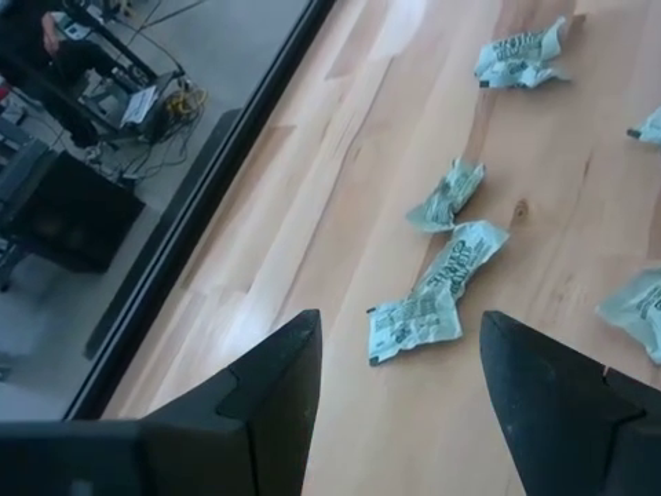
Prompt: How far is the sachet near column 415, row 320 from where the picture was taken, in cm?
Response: 22 cm.

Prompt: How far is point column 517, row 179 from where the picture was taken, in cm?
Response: 24 cm.

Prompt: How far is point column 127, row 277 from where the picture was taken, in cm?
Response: 207 cm.

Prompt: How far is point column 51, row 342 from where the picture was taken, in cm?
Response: 232 cm.

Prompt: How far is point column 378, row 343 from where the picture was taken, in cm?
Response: 24 cm.

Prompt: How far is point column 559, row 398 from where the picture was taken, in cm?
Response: 7 cm.

